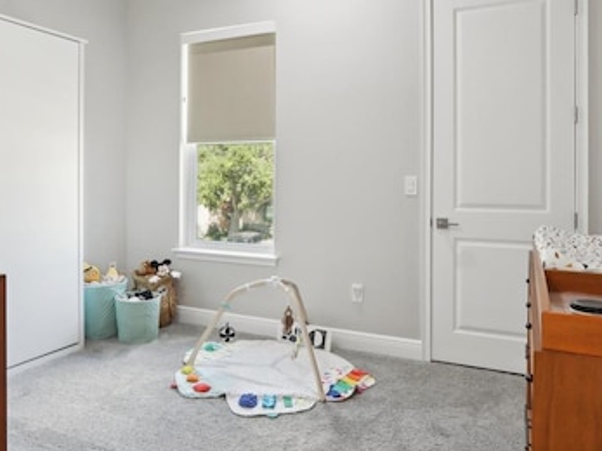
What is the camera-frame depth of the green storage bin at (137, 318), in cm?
327.5
